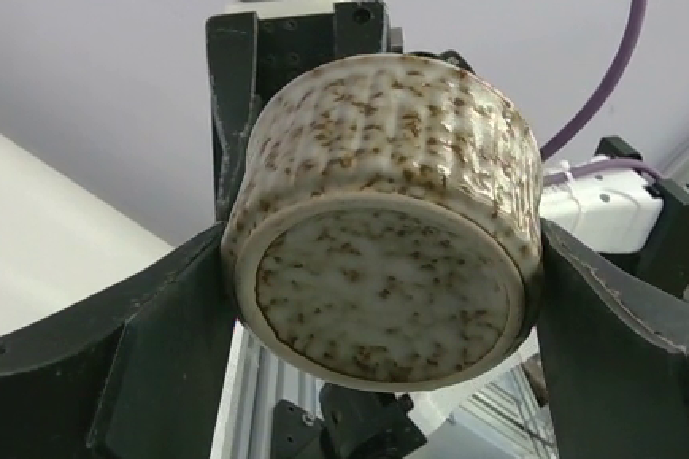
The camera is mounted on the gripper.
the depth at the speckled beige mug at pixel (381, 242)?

12 centimeters from the camera.

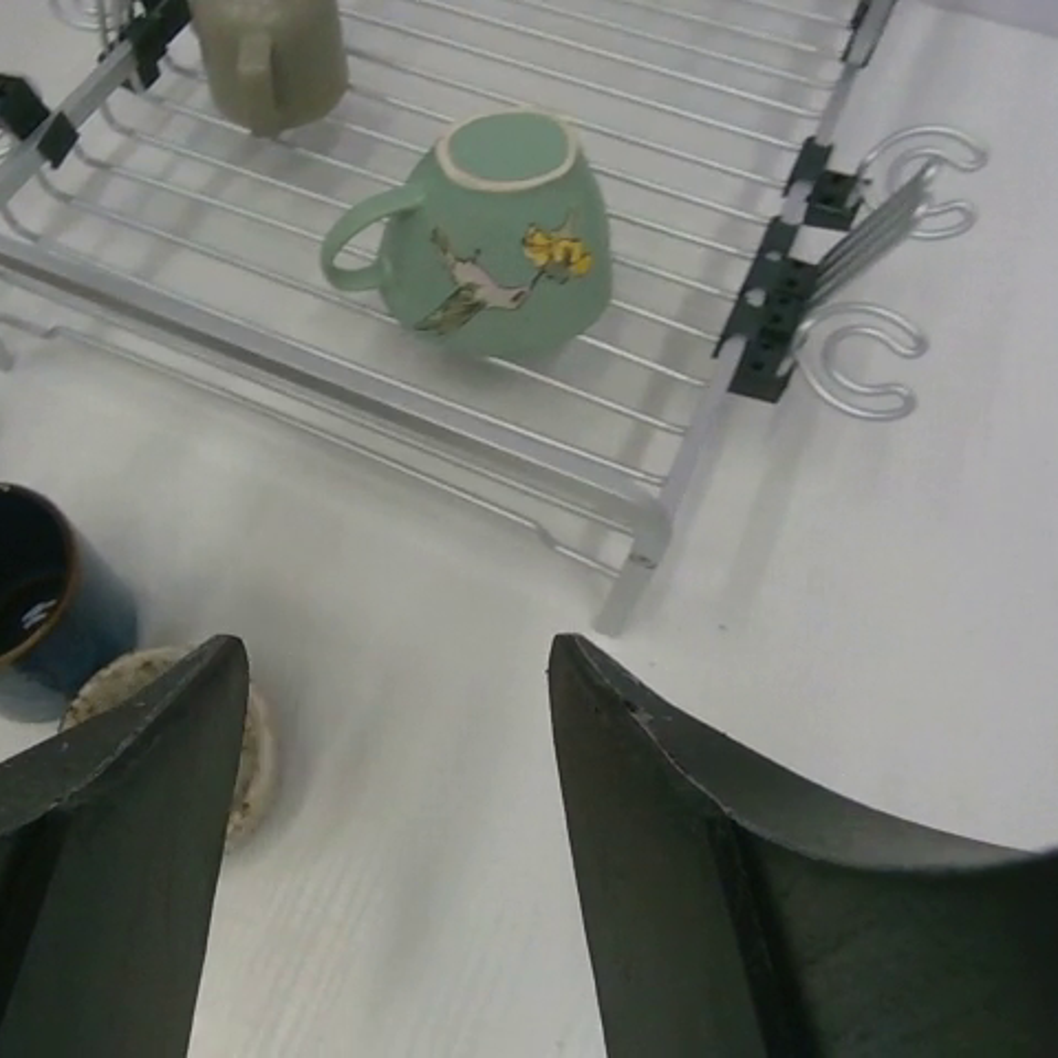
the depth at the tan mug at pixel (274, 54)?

36 centimeters from the camera.

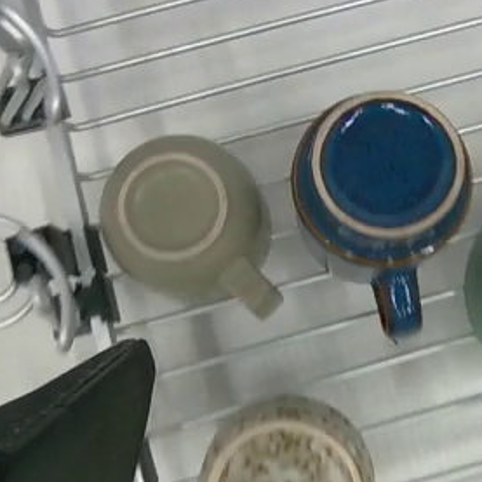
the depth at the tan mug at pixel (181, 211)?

25 centimeters from the camera.

